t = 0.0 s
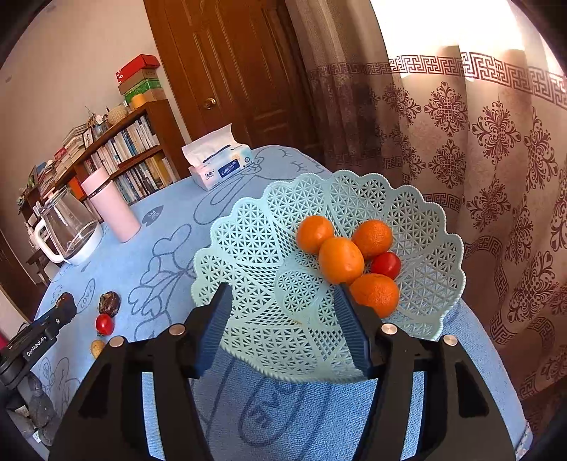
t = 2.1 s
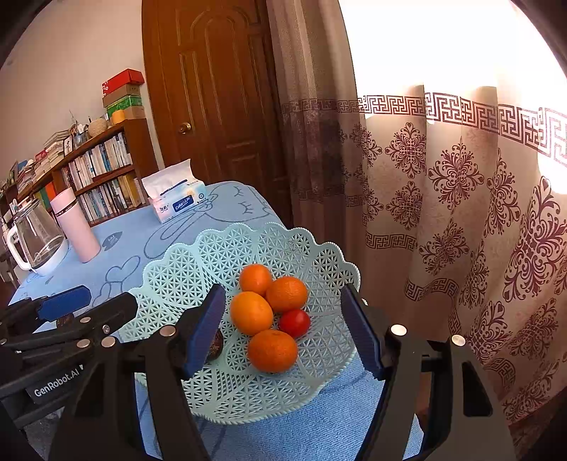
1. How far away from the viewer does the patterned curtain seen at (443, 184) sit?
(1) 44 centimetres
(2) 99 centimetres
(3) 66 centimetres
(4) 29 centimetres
4
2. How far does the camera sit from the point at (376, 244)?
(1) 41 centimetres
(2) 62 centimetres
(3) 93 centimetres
2
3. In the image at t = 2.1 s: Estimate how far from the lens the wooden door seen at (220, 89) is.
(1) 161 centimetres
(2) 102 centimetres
2
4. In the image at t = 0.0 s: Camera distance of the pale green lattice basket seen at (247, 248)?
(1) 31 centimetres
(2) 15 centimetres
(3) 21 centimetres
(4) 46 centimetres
3
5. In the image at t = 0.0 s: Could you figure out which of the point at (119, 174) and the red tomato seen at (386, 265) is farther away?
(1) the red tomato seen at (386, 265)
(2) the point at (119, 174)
2
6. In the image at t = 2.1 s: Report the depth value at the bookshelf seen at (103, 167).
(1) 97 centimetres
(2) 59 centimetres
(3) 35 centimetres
1
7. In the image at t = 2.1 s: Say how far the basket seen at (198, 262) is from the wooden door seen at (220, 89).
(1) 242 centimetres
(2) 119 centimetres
2
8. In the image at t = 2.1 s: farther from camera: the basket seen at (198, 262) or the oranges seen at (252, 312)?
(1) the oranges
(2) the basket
2
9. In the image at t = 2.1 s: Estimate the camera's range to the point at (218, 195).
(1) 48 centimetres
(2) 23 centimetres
1
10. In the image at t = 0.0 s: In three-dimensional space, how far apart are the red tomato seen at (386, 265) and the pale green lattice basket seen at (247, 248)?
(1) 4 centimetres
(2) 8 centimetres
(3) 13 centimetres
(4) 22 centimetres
3
